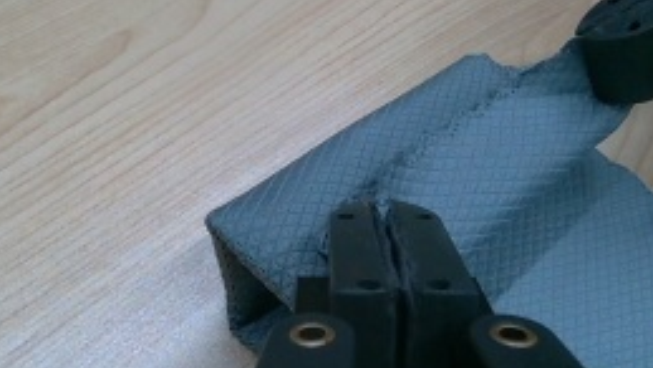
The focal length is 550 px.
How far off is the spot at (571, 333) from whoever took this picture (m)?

0.133 m

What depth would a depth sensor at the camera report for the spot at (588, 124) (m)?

0.130 m

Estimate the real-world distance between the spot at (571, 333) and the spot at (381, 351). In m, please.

0.079 m

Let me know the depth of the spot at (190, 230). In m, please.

0.149 m

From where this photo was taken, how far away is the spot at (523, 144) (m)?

0.122 m

